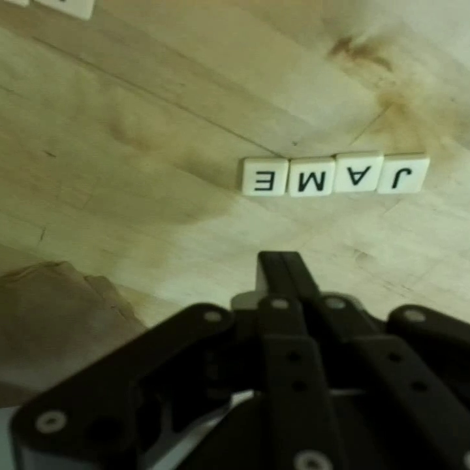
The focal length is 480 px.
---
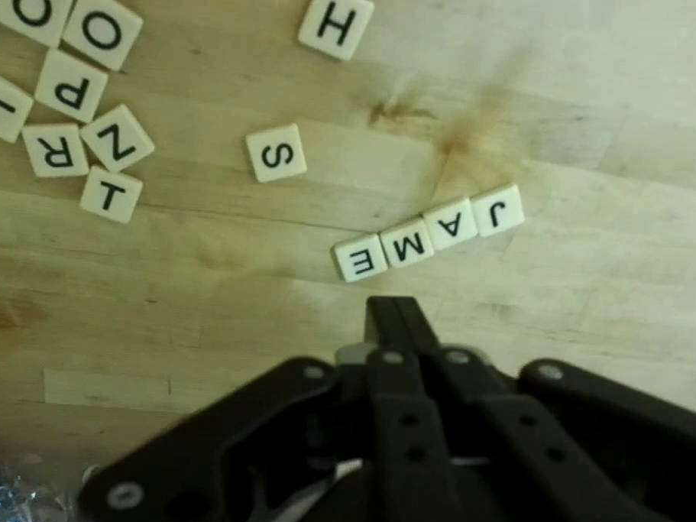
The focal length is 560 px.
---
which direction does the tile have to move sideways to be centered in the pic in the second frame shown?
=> right
